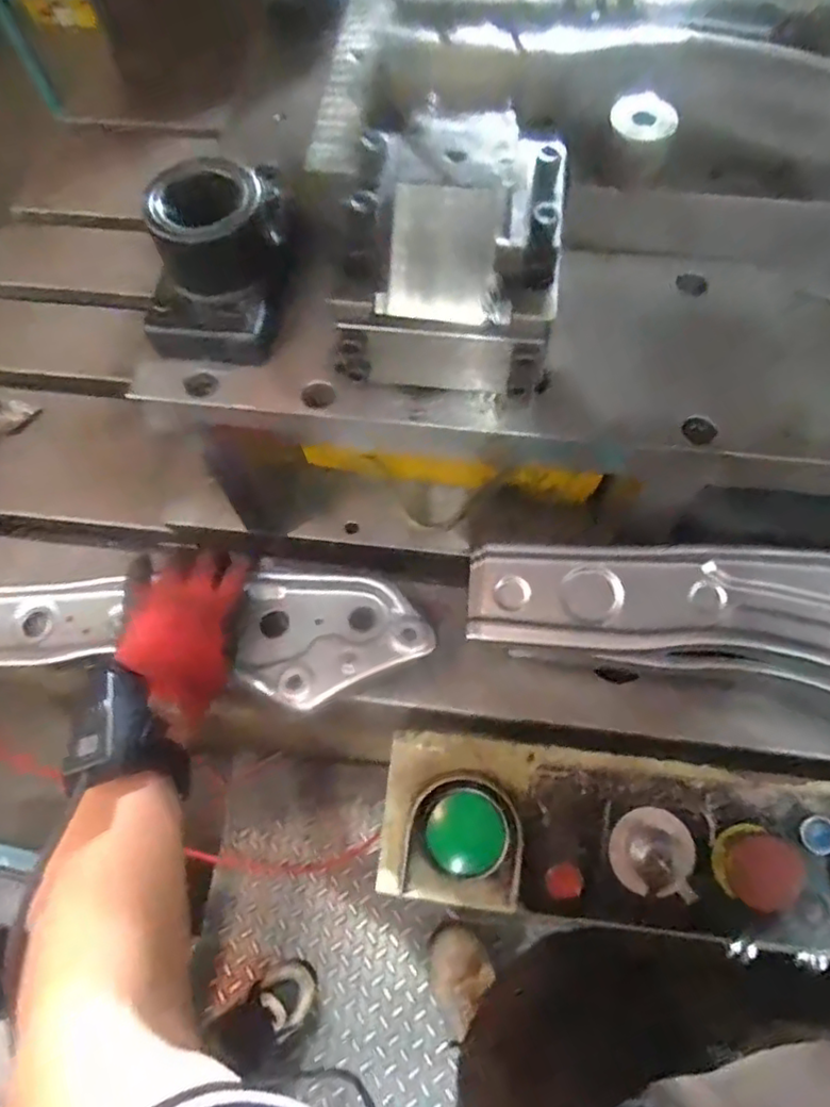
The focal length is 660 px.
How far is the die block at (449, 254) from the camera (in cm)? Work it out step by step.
Edges: (456, 113), (456, 392)
Real size ~ 16.9 cm
Size in pixels = 392 - 113 = 279 px
Depth = focal length * real size / size in pixels = 660 * 16.9 / 279 = 40.0 cm
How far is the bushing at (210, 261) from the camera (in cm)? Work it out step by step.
Edges: (219, 157), (219, 363)
Real size ~ 13.3 cm
Size in pixels = 363 - 157 = 206 px
Depth = focal length * real size / size in pixels = 660 * 13.3 / 206 = 42.6 cm
